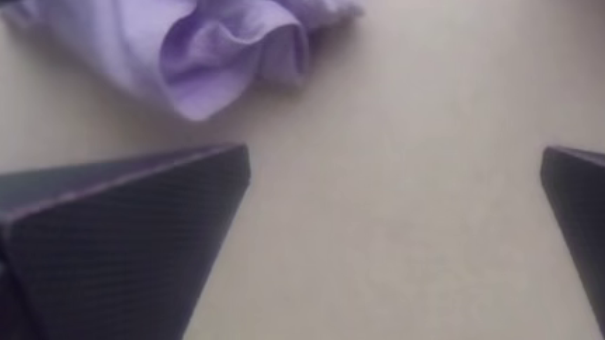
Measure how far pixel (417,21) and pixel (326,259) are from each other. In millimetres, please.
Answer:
About 134 millimetres
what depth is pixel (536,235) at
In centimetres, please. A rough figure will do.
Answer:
About 21 centimetres
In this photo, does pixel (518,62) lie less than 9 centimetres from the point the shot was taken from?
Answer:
Nope
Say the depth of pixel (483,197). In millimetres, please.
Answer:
About 224 millimetres
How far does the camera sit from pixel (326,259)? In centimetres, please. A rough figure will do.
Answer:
About 26 centimetres
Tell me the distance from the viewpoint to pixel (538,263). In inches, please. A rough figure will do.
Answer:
About 8 inches
